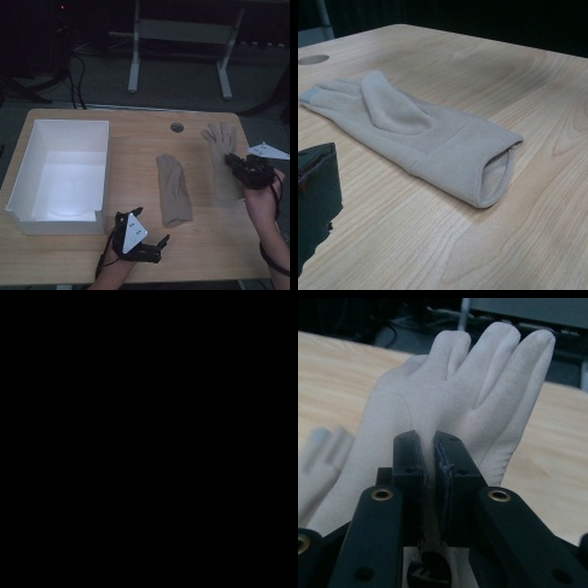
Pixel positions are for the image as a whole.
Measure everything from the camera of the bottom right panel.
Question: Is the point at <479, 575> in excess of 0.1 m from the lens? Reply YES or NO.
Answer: NO

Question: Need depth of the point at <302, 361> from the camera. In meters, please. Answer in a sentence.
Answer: I'd estimate 0.412 m.

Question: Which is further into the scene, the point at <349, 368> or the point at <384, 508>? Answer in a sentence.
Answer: The point at <349, 368> is the farther one.

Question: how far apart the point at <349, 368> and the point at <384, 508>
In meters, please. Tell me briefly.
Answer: Approximately 0.400 m.

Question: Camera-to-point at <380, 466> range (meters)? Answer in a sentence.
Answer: I'd estimate 0.102 m.

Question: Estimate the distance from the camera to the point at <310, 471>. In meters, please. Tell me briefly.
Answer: Close to 0.264 m.

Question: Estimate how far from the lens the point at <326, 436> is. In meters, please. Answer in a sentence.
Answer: It's about 0.288 m away.

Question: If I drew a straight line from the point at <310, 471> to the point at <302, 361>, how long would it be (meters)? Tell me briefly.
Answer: Best guess: 0.245 m.

